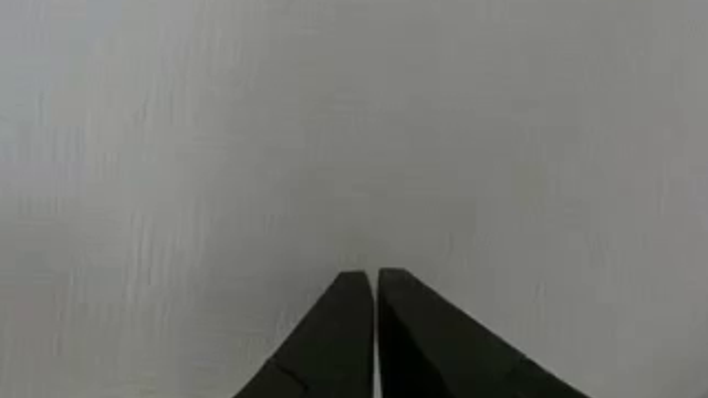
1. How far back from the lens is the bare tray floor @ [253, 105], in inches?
Approx. 4.3 in.
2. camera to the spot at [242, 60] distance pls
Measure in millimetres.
Approx. 107 mm.
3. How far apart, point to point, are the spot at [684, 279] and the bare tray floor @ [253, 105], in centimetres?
Approx. 7.6 cm.
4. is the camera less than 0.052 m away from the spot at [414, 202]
No.
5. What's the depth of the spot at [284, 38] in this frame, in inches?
Approx. 4.2 in.
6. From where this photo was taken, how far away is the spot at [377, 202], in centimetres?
Approx. 11.3 cm.
